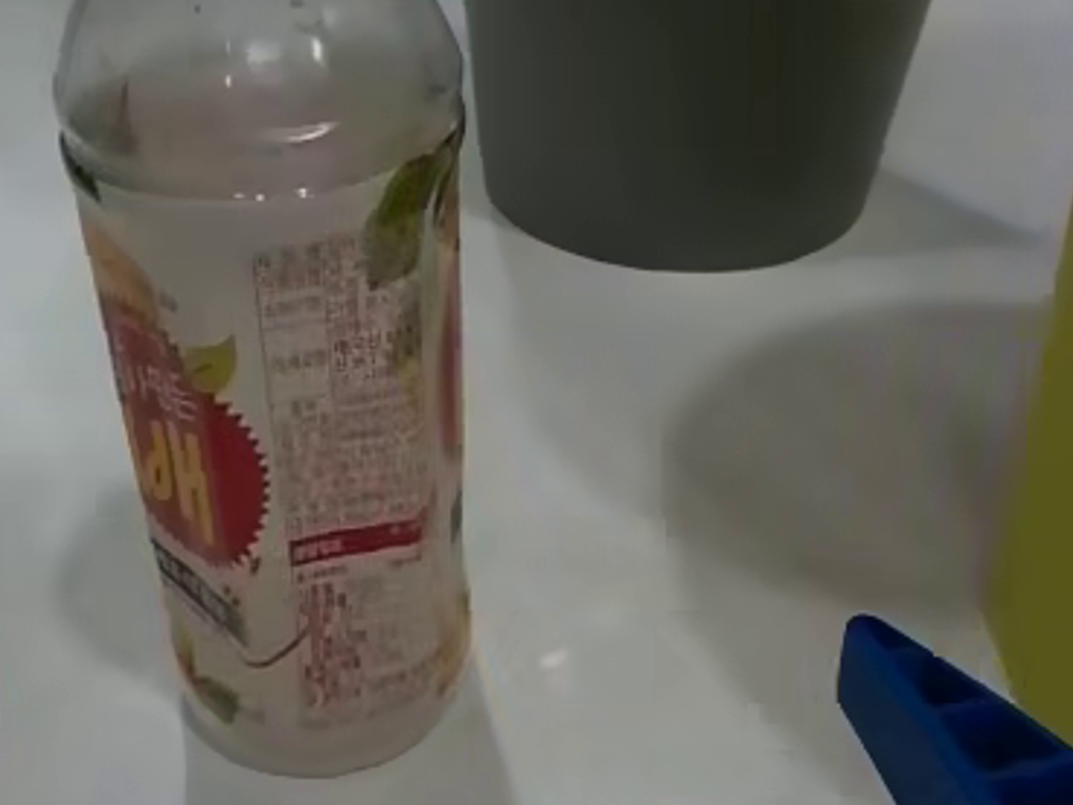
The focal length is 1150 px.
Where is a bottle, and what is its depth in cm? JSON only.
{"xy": [263, 135], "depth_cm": 16.5}
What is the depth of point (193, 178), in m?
0.167
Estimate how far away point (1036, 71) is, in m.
0.559
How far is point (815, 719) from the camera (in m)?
0.258
